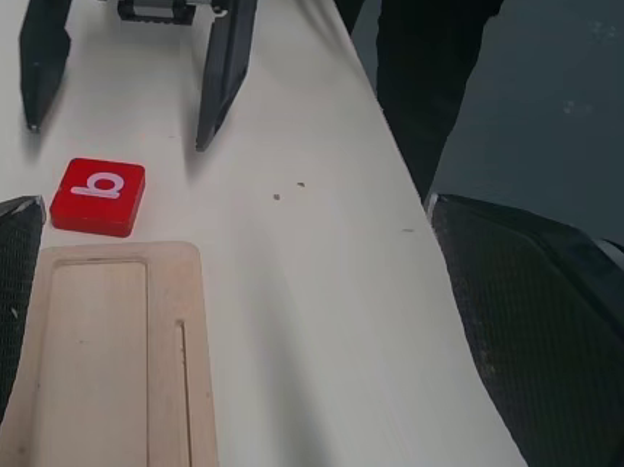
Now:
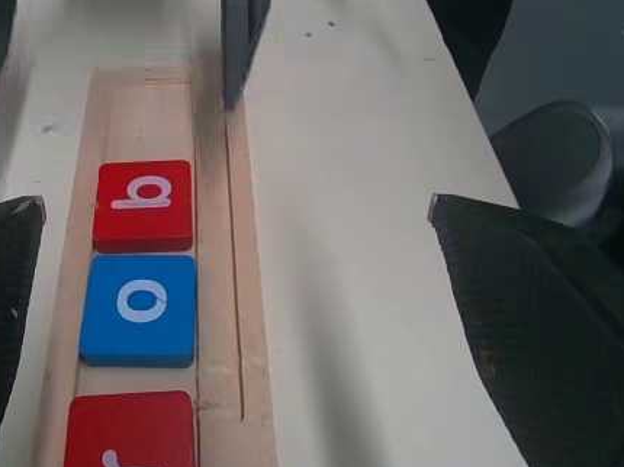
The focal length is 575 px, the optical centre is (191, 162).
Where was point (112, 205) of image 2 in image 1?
moved
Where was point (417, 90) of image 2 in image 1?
[361, 209]
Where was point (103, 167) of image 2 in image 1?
moved
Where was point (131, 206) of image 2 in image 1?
moved
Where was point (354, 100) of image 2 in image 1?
[300, 223]
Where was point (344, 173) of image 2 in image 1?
[294, 305]
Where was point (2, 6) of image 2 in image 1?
moved
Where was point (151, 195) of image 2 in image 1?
moved
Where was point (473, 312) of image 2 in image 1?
on the gripper
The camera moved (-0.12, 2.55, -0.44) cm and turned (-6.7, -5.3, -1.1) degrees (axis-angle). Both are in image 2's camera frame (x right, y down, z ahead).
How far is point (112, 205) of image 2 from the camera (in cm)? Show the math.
Match in image 1: it moved, so can't triangulate
Depth: about 19.7 cm
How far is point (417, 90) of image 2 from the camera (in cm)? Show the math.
Match in image 1: (361, 209)
Lens distortion: small
Corrected for the turn = (361, 209) rotated by (6.7, 5.3, 1.1) degrees = (420, 146)
Parallax in y = 146 - 90 = 56 px
Pixels from centre = 146 - 162 = -16 px
Depth = (focal length * move down - pixels from centre * move ahead) / parallax = (575 * 2.55 - (-16) * (-0.44)) / 56 = (1466.25 - 7.04) / 56 = 1459.21 / 56 = 26.1 cm
